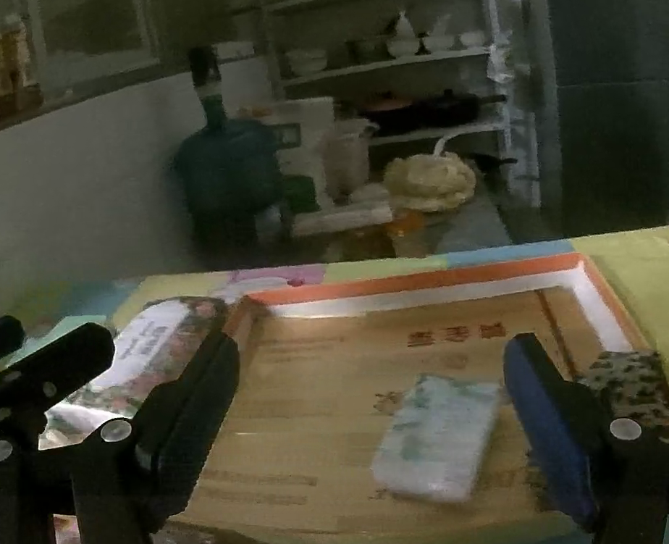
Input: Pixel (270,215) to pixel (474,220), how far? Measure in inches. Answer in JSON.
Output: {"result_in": 21.4}
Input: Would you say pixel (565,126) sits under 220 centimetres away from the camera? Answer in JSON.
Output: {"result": true}
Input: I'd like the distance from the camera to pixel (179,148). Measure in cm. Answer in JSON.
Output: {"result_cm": 109.7}
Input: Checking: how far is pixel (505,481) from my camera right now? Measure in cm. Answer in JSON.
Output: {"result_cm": 21.1}
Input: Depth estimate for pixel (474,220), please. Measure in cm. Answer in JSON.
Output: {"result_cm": 116.2}
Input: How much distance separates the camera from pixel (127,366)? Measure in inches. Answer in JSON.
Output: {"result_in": 11.2}
